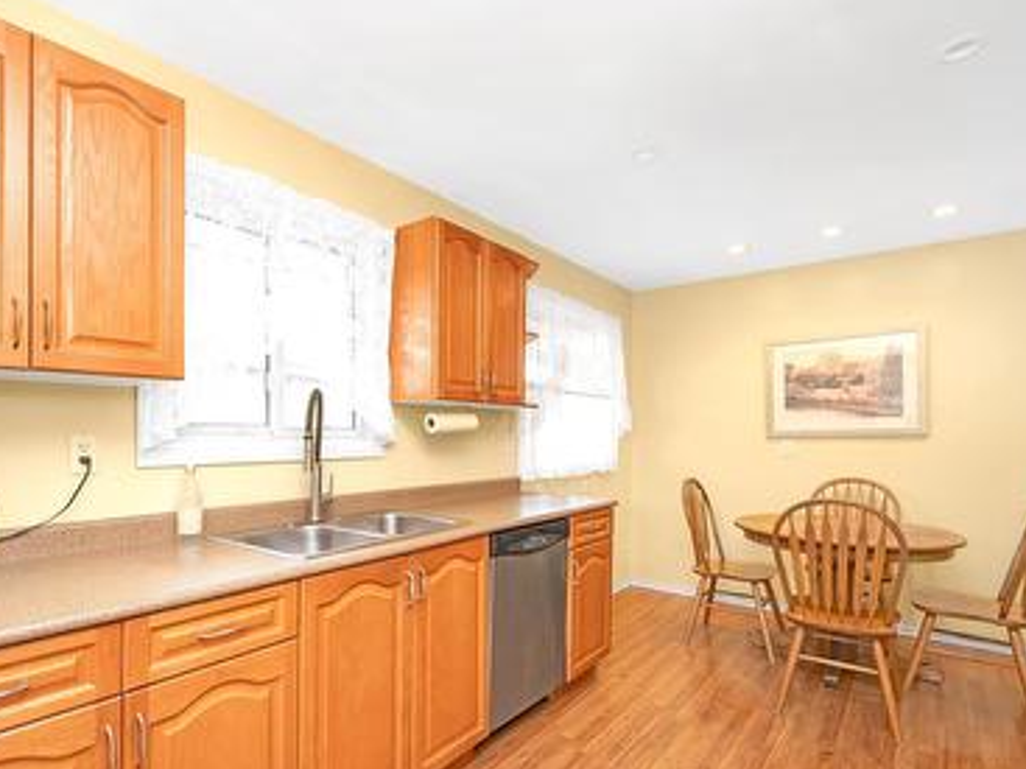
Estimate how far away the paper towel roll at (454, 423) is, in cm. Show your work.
Edge pixels: (422, 423), (480, 423)
Actual size ≈ 26.4 cm
Size in the image = 480 - 422 = 58 px
Focal length ≈ 570 px
Distance = focal length * actual size / size in the image = 570 * 26.4 / 58 = 259.4 cm
